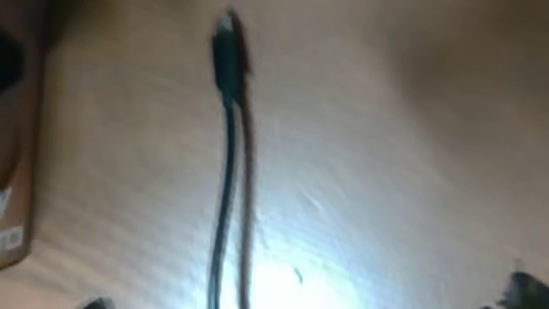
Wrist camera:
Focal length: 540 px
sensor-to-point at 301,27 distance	207 mm
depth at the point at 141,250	235 mm
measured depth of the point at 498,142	191 mm
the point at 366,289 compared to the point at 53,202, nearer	the point at 366,289
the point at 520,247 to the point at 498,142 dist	38 mm
